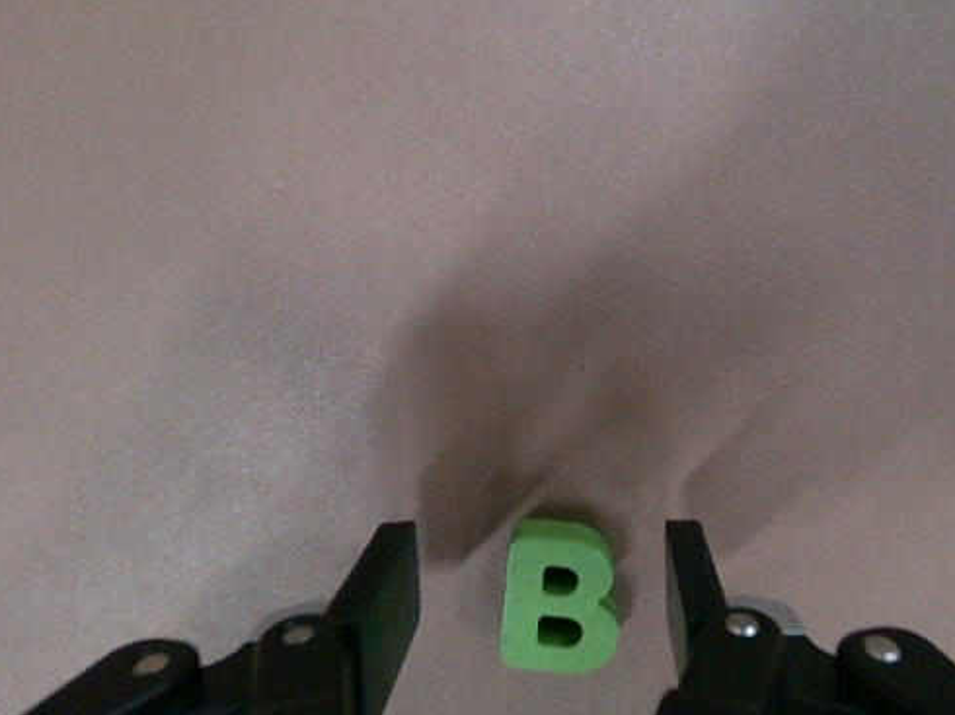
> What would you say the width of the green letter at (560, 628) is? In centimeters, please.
2.3 centimeters
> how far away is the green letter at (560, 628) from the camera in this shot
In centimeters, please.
16.5 centimeters
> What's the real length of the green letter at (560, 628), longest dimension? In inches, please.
1.3 inches
